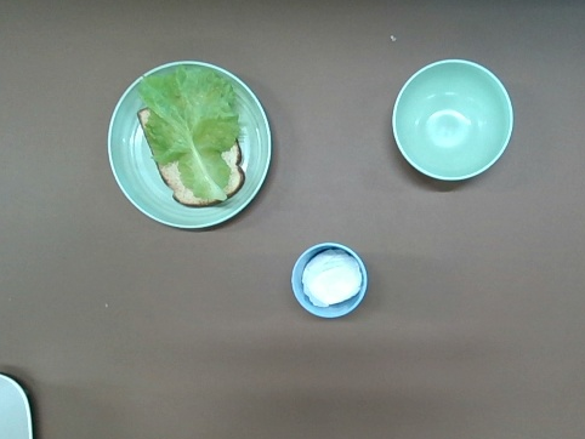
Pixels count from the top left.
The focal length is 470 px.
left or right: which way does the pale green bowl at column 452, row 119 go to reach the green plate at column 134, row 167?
left

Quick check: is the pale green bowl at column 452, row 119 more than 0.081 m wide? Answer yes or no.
yes

